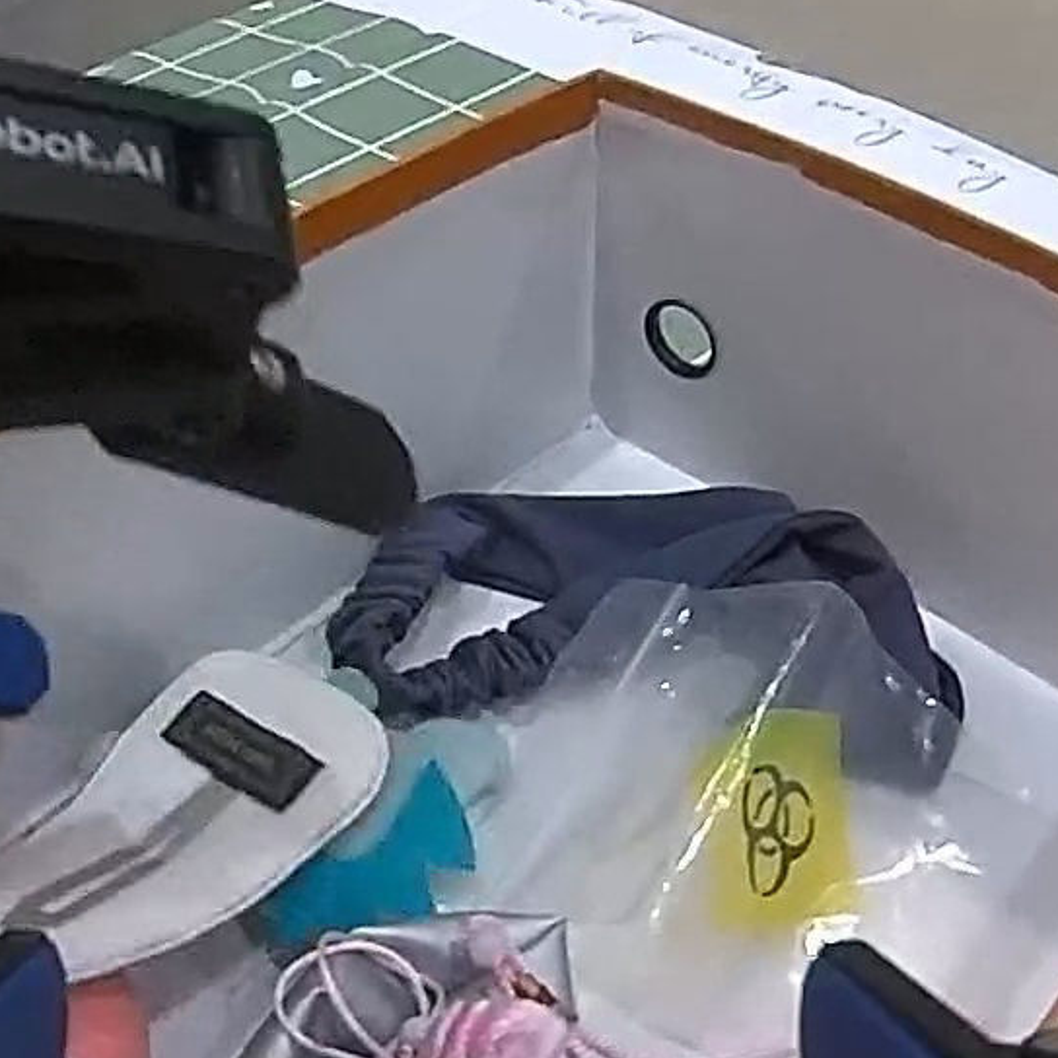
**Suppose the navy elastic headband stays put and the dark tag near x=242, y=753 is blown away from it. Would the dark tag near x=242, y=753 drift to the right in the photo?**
No

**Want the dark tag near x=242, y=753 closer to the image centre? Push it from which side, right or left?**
Left

